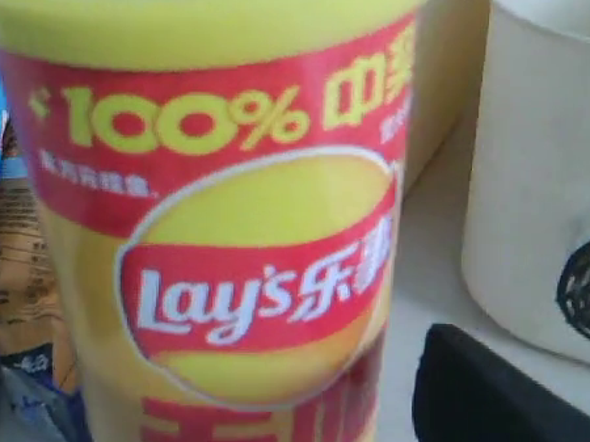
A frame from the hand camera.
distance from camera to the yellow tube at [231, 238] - 9 cm
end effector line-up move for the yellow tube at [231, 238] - 0 cm right, then 3 cm up
